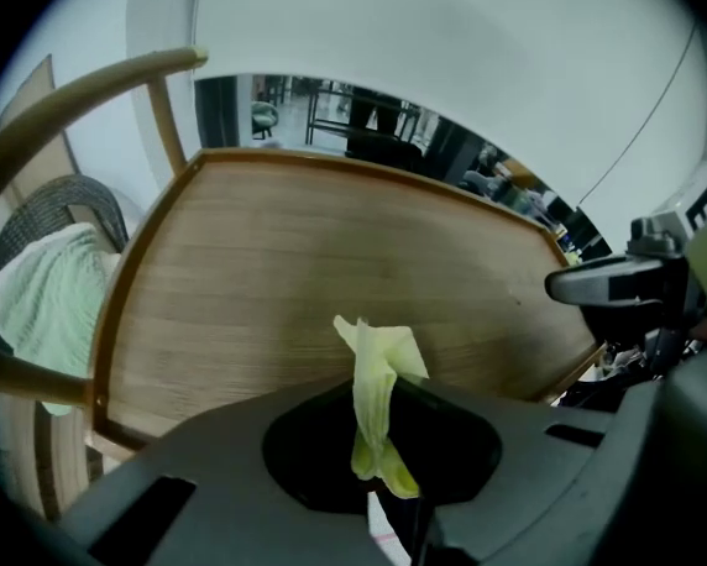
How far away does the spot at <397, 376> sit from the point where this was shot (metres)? 0.092 metres
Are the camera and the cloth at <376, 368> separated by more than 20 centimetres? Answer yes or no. no
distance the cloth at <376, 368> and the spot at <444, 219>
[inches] 7.8 inches
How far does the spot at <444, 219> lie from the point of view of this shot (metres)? 0.210 metres
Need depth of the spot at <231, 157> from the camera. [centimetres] 17.6 centimetres
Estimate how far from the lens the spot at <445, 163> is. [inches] 23.4 inches
